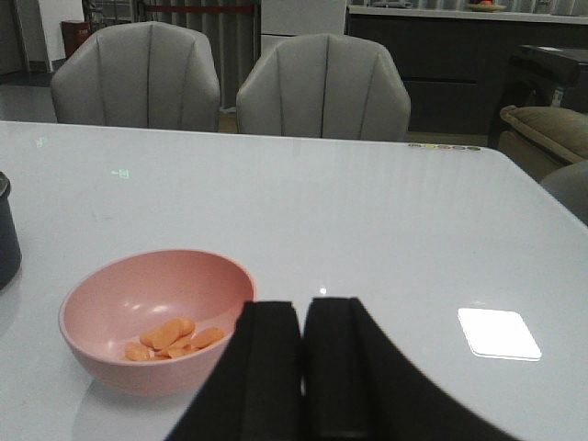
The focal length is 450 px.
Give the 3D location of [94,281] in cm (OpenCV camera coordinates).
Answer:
(-15.8, 5.7, 36.6)

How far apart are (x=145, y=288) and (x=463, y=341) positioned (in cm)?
27.2

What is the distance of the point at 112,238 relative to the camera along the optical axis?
0.52 meters

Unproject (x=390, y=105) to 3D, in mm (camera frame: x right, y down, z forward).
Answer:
(263, -279, 1208)

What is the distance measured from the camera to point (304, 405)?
8.7 centimetres

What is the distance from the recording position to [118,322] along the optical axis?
36.4 centimetres

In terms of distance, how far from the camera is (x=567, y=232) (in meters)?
0.57

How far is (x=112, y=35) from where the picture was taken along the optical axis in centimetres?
133.9

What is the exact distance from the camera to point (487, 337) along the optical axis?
39.2 centimetres

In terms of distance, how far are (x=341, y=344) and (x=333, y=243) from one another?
0.43m

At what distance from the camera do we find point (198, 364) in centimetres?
29.3

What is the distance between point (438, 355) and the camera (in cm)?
36.9

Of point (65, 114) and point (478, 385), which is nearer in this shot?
point (478, 385)

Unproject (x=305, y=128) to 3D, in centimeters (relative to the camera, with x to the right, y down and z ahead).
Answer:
(4.2, -24.0, 132.8)

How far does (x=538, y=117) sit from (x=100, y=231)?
140.3 centimetres

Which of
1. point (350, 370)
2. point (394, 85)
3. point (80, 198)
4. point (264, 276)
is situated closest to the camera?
point (350, 370)

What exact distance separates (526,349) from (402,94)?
91.9cm

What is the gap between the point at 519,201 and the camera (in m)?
0.65

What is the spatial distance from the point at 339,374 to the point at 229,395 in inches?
0.89

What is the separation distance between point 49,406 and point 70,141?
2.030 feet

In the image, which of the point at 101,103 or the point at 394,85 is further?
the point at 101,103

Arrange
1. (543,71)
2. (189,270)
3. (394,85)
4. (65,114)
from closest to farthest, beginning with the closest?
1. (189,270)
2. (394,85)
3. (65,114)
4. (543,71)

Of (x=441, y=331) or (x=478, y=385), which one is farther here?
(x=441, y=331)
